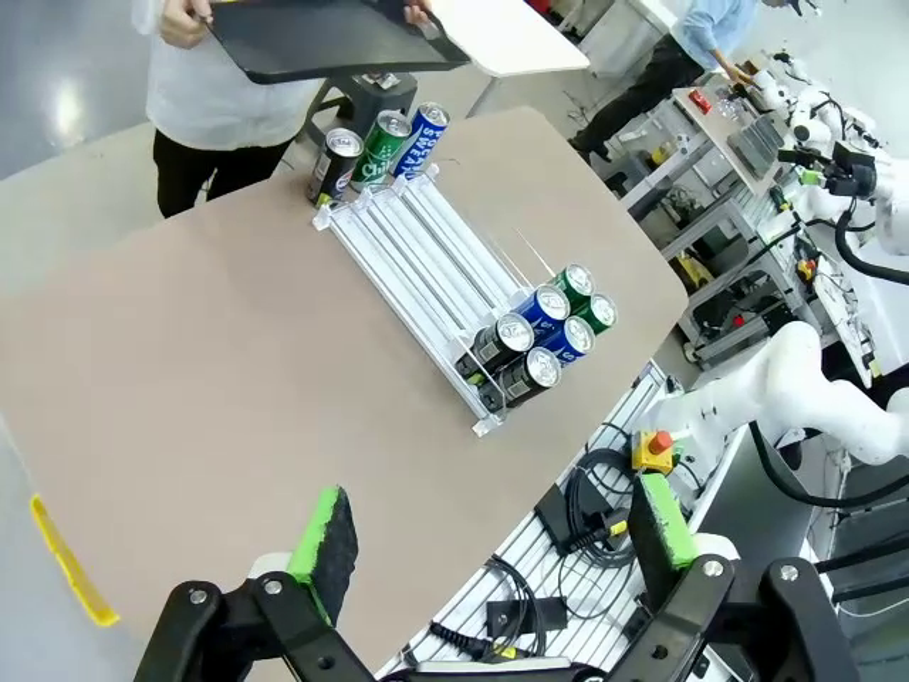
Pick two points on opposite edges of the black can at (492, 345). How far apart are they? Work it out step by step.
Physical span ~ 5.0 cm
Edge pixels: (481, 331), (505, 363)
Span in the image = sqrt((505 - 481)**2 + (363 - 331)**2) = 40 px
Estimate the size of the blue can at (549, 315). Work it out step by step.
Physical span ~ 5.5 cm
Edge pixels: (532, 294), (559, 327)
Span in the image = sqrt((559 - 532)**2 + (327 - 294)**2) = 43 px
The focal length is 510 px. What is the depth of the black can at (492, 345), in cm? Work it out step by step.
Depth = focal length * physical span / span in the image = 510 * 5.0 / 40 = 63.8 cm
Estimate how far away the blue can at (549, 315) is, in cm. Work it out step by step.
Depth = focal length * physical span / span in the image = 510 * 5.5 / 43 = 65.2 cm
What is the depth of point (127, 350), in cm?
50.3
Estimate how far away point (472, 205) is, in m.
0.862
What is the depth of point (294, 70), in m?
0.572
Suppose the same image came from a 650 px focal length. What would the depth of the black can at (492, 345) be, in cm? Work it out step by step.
Depth = focal length * physical span / span in the image = 650 * 5.0 / 40 = 81.2 cm
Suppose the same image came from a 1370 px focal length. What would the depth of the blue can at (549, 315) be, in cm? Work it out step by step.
Depth = focal length * physical span / span in the image = 1370 * 5.5 / 43 = 175.2 cm
